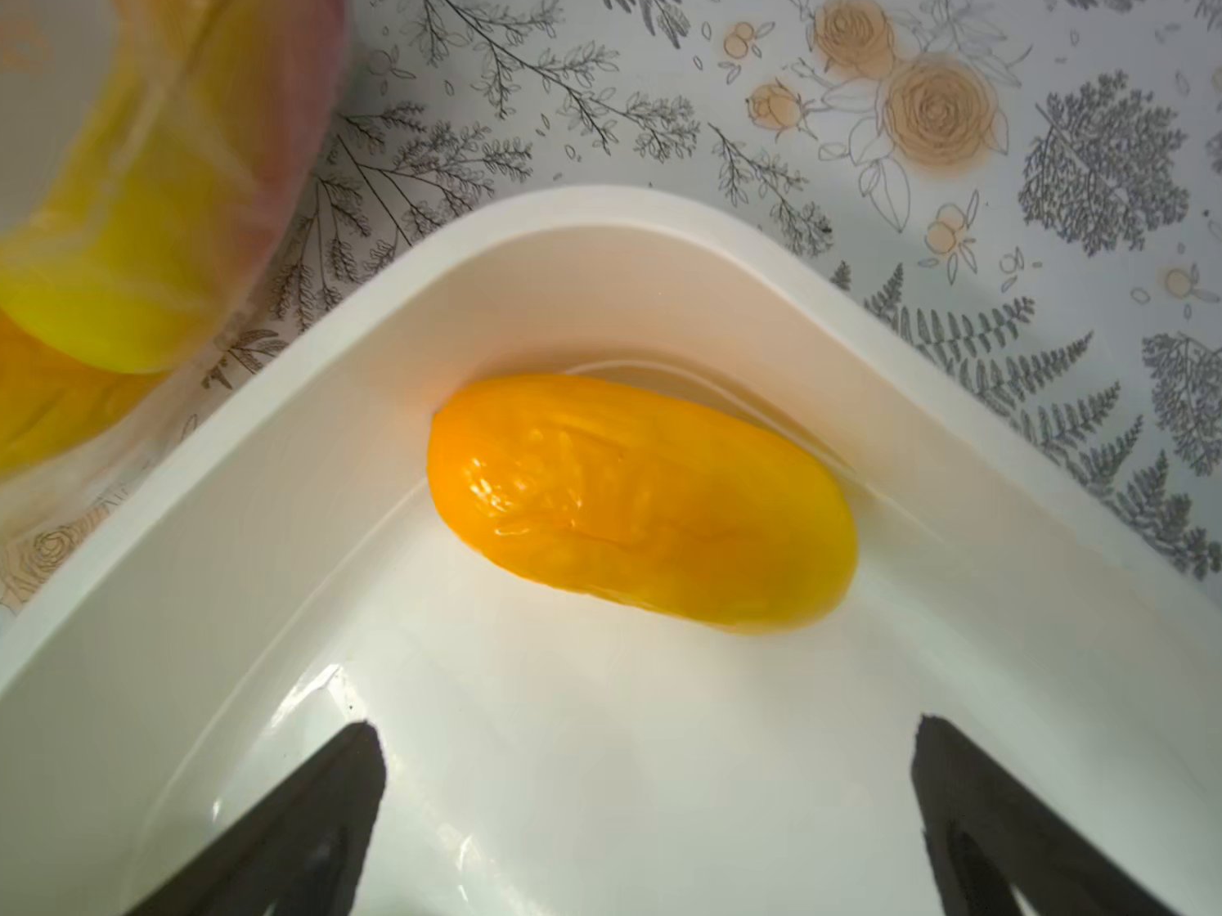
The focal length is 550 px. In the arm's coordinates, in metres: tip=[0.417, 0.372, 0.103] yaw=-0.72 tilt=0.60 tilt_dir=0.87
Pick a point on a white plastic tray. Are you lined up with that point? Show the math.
White plastic tray: pixel (640, 769)
Going straight down, the gripper lands at: (646, 641)
Error right in the picture ≈ -0.002 m
Error up in the picture ≈ -0.037 m
Picture right, in the arm's axes = (cos(yaw), sin(yaw)) = (cos(-0.72), sin(-0.72)) = (0.752, -0.659)
Picture up, in the arm's axes = (-sin(yaw), cos(yaw)) = (0.659, 0.752)
Move = error right × picture right + error up × picture up = -0.002 × (0.752, -0.659) + (-0.037) × (0.659, 0.752) = (-0.026, -0.027) m
Target = tip + move = (0.417, 0.372) + (-0.026, -0.027) = (0.391, 0.345) m
Length of the move = √((-0.026)² + (-0.027)²) = 0.037 m
Lined up (within 0.02 m)? 0.037 ≥ 0.02, so no
